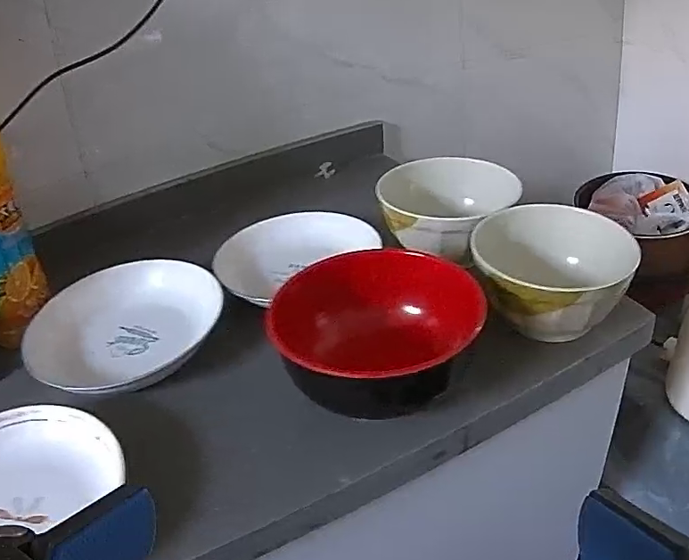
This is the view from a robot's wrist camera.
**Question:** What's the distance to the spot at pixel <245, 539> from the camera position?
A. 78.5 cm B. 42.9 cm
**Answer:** B

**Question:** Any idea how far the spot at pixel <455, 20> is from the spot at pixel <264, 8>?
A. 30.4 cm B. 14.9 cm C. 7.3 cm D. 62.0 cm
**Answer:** A

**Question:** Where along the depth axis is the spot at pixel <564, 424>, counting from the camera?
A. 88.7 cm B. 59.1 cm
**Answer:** B

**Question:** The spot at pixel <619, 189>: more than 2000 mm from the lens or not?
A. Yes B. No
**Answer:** B

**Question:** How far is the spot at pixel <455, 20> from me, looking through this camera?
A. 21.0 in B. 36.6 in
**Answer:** B

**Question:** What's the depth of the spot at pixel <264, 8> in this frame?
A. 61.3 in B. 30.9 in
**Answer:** B

